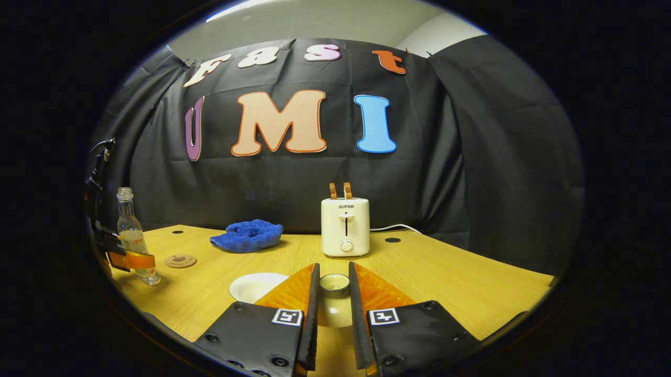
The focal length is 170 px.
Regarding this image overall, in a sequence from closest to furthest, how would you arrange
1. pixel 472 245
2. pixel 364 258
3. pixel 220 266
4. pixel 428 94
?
1. pixel 220 266
2. pixel 364 258
3. pixel 472 245
4. pixel 428 94

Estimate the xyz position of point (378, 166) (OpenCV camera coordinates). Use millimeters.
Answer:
(177, -125, 677)

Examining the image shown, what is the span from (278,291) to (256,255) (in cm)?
40.4

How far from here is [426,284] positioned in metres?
0.24

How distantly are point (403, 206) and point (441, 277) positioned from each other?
45.6 centimetres

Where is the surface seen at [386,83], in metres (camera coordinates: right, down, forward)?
(0.268, -0.655, 0.683)

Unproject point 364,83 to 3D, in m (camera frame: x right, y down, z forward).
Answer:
(0.141, -0.621, 0.667)

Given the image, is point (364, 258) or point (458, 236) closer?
point (364, 258)

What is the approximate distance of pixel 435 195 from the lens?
662 millimetres

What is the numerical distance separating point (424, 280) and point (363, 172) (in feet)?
1.70

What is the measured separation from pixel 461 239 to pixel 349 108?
86.4 cm

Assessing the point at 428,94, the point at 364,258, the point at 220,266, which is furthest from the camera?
the point at 428,94

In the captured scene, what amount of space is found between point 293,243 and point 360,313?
0.55m

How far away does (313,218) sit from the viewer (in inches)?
27.09

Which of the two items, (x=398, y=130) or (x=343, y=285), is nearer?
(x=343, y=285)

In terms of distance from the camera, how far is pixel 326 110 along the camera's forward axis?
64.2cm

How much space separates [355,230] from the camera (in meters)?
0.44

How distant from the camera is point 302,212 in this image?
2.223 ft

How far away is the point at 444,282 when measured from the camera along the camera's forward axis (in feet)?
0.76

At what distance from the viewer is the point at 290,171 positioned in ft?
2.11

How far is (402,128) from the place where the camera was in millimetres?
676

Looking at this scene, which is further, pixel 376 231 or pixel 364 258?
pixel 376 231

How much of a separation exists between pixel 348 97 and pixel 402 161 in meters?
0.41
